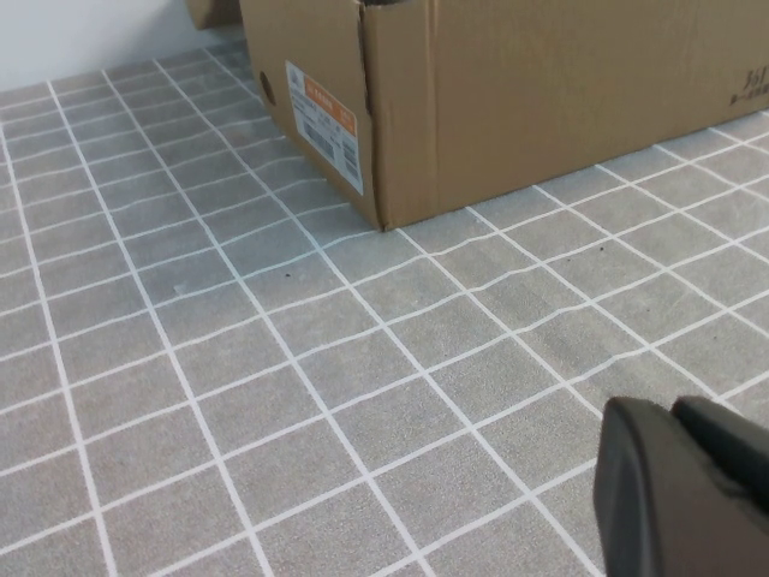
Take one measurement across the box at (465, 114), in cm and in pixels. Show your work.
Real span ≈ 32.8 cm
Endpoints: (273, 114), (743, 114)
Apparent span = 743 - 273 = 470 px
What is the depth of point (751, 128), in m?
0.486
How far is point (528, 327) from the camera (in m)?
0.348
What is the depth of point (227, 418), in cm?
31.7
